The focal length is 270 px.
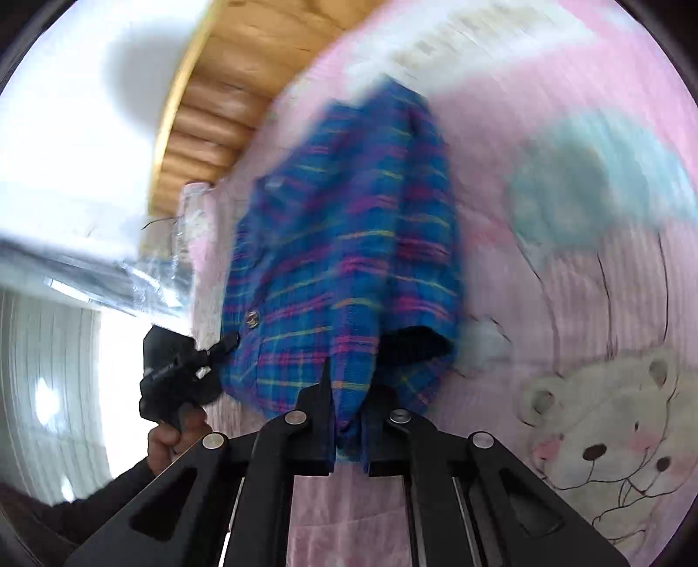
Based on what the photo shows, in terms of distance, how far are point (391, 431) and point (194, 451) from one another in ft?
0.204

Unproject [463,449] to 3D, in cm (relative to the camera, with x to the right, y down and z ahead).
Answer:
(3.5, 4.7, 6.6)

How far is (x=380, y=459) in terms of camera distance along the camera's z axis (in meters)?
0.066

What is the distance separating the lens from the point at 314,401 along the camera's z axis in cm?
9.1

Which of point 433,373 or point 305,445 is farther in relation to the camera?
point 433,373

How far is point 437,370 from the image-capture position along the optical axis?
0.404 feet

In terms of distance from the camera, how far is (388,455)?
68 mm

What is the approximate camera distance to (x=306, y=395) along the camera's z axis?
0.310 feet

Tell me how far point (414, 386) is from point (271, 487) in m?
0.086

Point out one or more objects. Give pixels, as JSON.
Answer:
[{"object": "pink bedspread", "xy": [589, 305]}, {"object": "shared plaid shirt", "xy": [349, 261]}]

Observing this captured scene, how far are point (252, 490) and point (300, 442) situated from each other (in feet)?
0.080

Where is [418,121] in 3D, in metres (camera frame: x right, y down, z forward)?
(0.046, -0.114, 0.146)

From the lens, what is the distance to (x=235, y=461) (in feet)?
0.210

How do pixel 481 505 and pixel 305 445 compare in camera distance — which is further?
pixel 305 445

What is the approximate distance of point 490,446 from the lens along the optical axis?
2.46 inches

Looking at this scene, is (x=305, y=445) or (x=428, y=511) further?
(x=305, y=445)

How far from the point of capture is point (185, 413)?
0.213 metres

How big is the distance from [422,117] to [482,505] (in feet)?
0.654
